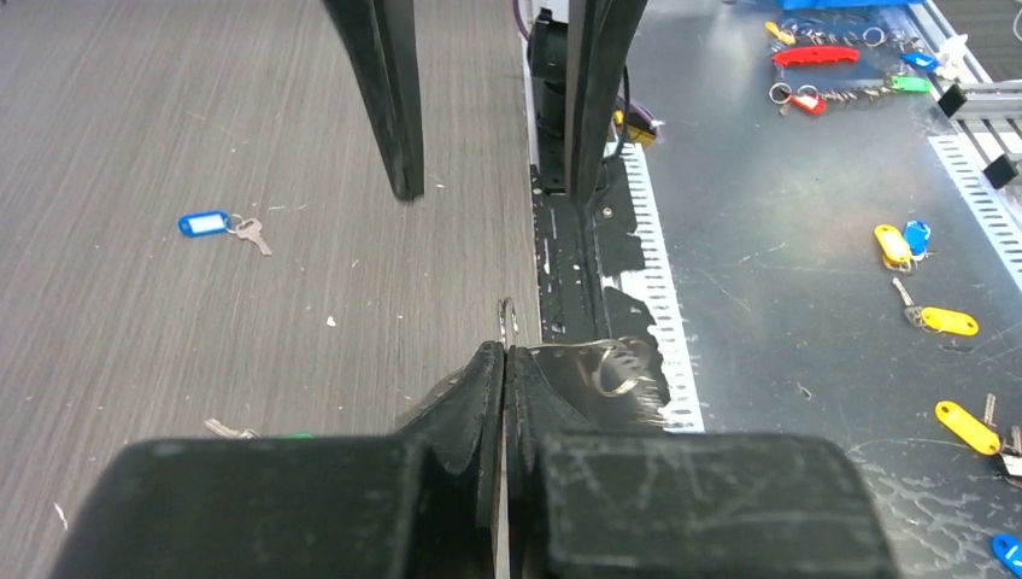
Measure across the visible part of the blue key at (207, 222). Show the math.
Actual size ~ 4.9 cm
Edges: (179, 227), (231, 219)
Size in the image = sqrt((231 - 179)**2 + (227 - 219)**2) = 53 px
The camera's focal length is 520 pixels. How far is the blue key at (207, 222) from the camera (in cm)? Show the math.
Depth = focal length * actual size / size in the image = 520 * 4.9 / 53 = 48.1 cm
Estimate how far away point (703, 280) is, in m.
0.497
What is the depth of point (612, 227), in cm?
52.8
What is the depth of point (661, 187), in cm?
55.6
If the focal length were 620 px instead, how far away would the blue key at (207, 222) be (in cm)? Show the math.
Depth = focal length * actual size / size in the image = 620 * 4.9 / 53 = 57.3 cm
